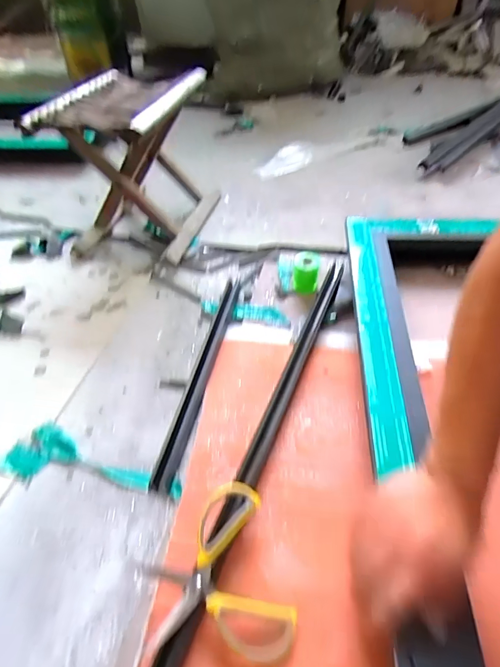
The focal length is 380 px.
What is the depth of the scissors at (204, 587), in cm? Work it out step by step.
Edge pixels: (240, 482), (240, 656)
True size across the view ≈ 17.3 cm
Size in the image = 656 − 482 = 174 px
Depth = focal length × true size ÷ size in the image = 380 × 17.3 ÷ 174 = 37.8 cm
